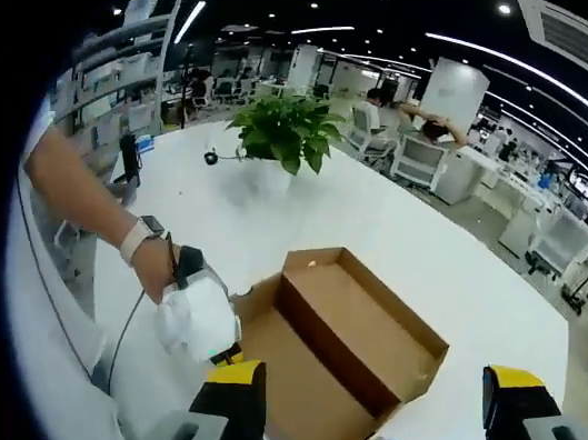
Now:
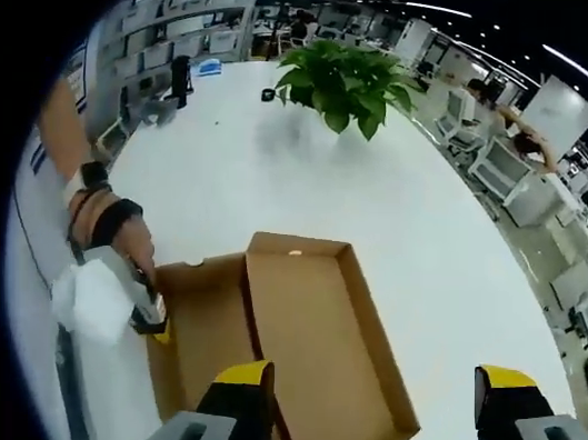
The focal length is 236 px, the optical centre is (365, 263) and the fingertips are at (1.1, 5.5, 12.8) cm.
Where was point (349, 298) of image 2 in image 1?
[360, 286]
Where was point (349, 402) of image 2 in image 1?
[398, 350]
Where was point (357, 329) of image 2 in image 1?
[376, 303]
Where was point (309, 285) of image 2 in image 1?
[331, 283]
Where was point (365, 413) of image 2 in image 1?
[409, 353]
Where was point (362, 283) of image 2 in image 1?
[367, 272]
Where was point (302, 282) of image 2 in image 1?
[326, 282]
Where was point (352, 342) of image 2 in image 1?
[378, 312]
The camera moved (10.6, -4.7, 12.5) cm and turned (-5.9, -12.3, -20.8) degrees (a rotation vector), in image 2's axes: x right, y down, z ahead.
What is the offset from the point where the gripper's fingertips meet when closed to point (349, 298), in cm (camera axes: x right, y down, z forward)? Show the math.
In image 1: (360, 286)
Lens distortion: small
Without the rotation = (360, 286) rotated by (5.9, 12.3, 20.8) degrees = (406, 268)
Parallax in x = 406 - 349 = 57 px
Pixels from centre = 406 - 365 = 41 px
Depth = (focal length · move right - pixels from centre · move ahead) / parallax = (236 · 10.6 - 41 · 12.5) / 57 = (2501.6 - 512.5) / 57 = 1989.1 / 57 = 34.9 cm
Right of the camera = (x - centre x) · depth / focal length = (349 - 365) · 34.9 / 236 = -2.4 cm
Down from the camera = (y - centre y) · depth / focal length = (298 - 263) · 34.9 / 236 = 5.2 cm
From the fingertips = (right, down, depth) - fingertips = (-2.4, 5.2, 34.9) - (1.1, 5.5, 12.8) = (-3.5, -0.3, 22.1) cm
Would the fingertips close on that exact spot? no
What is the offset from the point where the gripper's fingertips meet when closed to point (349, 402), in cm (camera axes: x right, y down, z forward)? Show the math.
In image 1: (398, 350)
Lens distortion: noticeable, but triangulation still works here
Without the rotation = (398, 350) rotated by (5.9, 12.3, 20.8) degrees = (419, 342)
Parallax in x = 419 - 349 = 70 px
Pixels from centre = 419 - 365 = 54 px
Depth = (focal length · move right - pixels from centre · move ahead) / parallax = (236 · 10.6 - 54 · 12.5) / 70 = (2501.6 - 675) / 70 = 1826.6 / 70 = 26.1 cm
Right of the camera ≈ -2.1 cm
Down from the camera ≈ 17.8 cm
From the fingertips = (right, down, depth) - fingertips = (-2.1, 17.8, 26.1) - (1.1, 5.5, 12.8) = (-3.2, 12.3, 13.3) cm
Would the fingertips close on that exact spot? no
